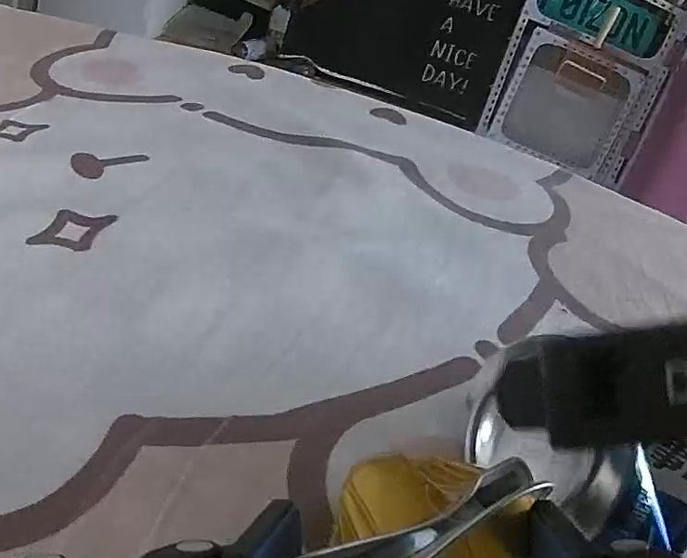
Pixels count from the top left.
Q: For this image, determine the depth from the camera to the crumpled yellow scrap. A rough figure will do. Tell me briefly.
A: 143 millimetres or so.
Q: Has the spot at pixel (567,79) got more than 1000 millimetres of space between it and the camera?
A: Yes.
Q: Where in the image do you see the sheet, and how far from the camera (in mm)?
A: (137,254), 260 millimetres
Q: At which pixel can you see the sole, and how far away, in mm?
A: I don't see the sole anywhere in the frame.
